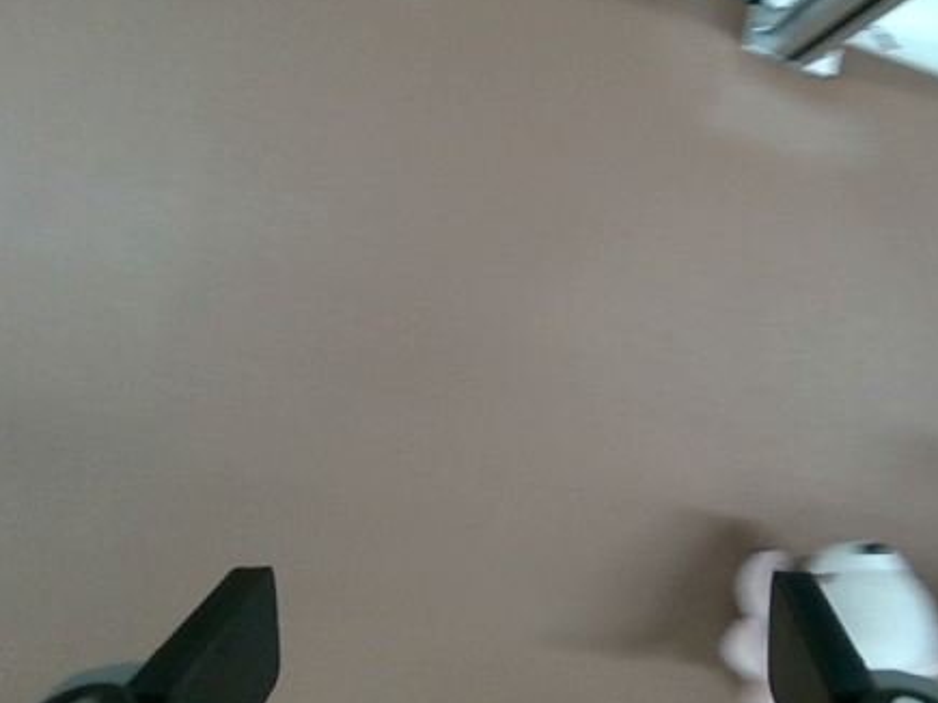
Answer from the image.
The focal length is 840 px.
**Question:** Please report the distance between the fingertips and the toy at (887, 609).
a: 85.5 cm
b: 43.5 cm
c: 61.0 cm
**Answer:** b

